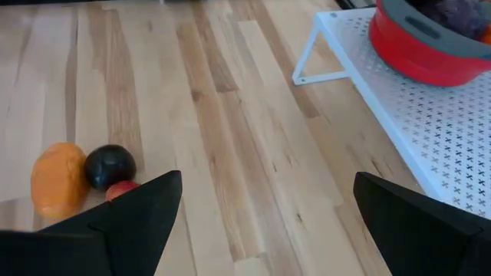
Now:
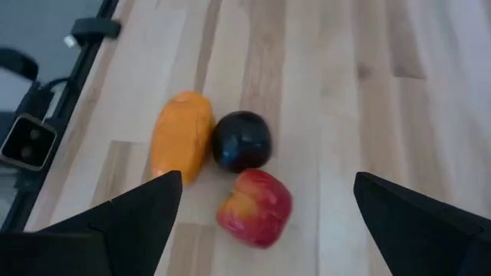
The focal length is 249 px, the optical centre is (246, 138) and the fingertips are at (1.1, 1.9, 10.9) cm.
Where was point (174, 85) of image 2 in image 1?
[48, 141]
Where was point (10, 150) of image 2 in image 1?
out of view
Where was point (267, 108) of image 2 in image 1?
[131, 138]
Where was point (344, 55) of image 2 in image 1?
[181, 87]
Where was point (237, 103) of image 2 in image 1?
[106, 141]
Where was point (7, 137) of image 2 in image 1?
out of view
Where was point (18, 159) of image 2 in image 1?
out of view
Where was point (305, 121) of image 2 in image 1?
[162, 139]
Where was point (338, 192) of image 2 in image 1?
[194, 176]
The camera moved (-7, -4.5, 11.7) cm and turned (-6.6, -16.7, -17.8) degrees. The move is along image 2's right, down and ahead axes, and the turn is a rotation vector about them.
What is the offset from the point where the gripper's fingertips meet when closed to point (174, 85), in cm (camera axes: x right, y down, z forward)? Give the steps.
Same point in image 1: (48, 141)
Lens distortion: small, but the point shifts too little to triangulate reliably
Depth by eye: about 29.5 cm
Right of the camera = (x - centre x) * depth / focal length = (174 - 246) * 29.5 / 249 = -8.5 cm
Down from the camera = (y - centre y) * depth / focal length = (85 - 138) * 29.5 / 249 = -6.3 cm
From the fingertips = (right, down, depth) - fingertips = (-8.5, -6.3, 29.5) - (1.1, 1.9, 10.9) = (-9.6, -8.2, 18.6) cm
Would the fingertips close on that exact spot? no
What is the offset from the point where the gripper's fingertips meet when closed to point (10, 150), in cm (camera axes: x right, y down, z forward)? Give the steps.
Same point in image 1: out of view, so can't triangulate
Depth by eye: about 21.2 cm
Right of the camera: about -20.4 cm
Down from the camera: about 1.1 cm
From the fingertips = (right, down, depth) - fingertips = (-20.4, 1.1, 21.2) - (1.1, 1.9, 10.9) = (-21.5, -0.8, 10.3) cm
Would the fingertips close on that exact spot? no
